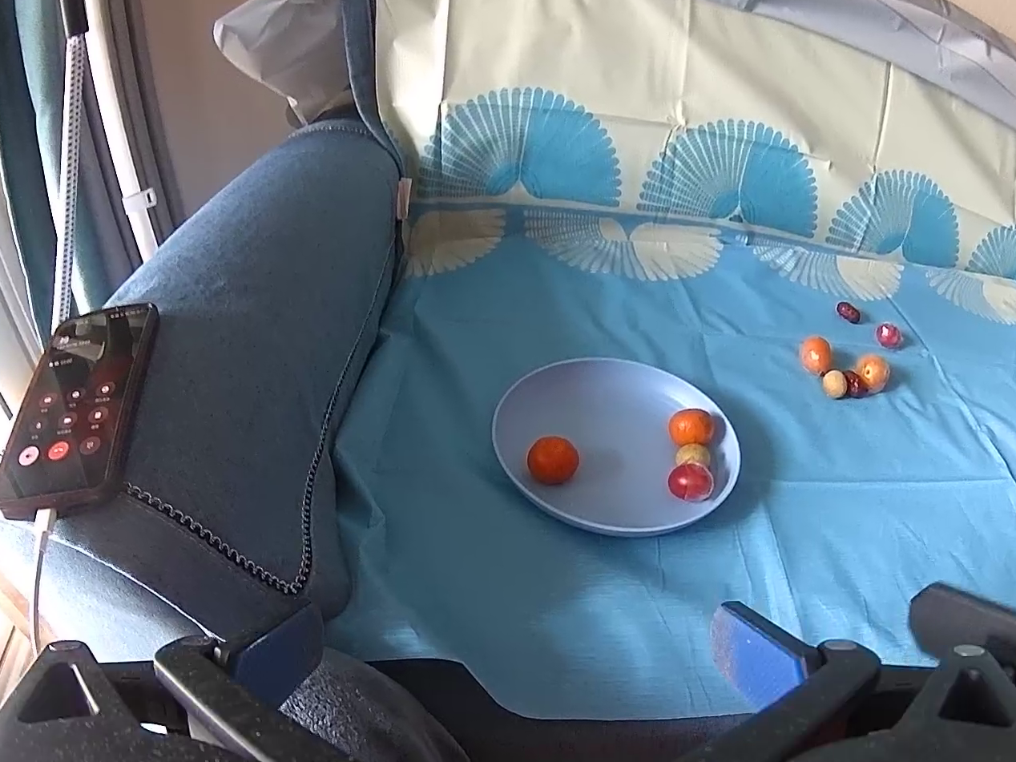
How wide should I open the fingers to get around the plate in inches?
7.7 inches.
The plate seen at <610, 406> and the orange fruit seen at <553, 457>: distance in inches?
3.9 inches.
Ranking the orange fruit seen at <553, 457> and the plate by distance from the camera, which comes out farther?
The plate.
